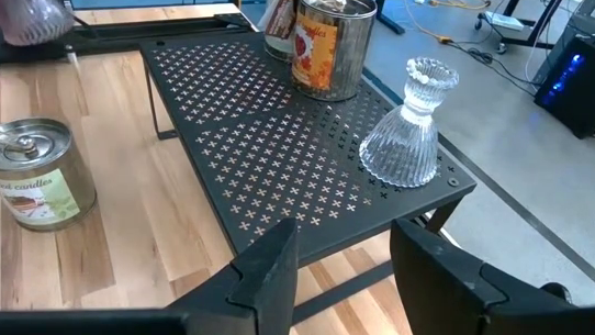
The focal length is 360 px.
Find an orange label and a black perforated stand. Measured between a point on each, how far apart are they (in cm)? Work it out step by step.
Orange label: pixel (315, 34), depth ≈ 32.3 cm
Black perforated stand: pixel (271, 141), depth ≈ 30.9 cm
Offset across the image ≈ 10.5 cm
Depth offset = 32.3 − 30.9 = 1.4 cm
Total distance = √(offset across the image² + depth offset²) = √(10.5² + 1.4²) = 10.6 cm
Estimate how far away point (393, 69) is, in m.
2.528
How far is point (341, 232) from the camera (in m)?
0.252
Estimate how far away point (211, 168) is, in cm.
27.5
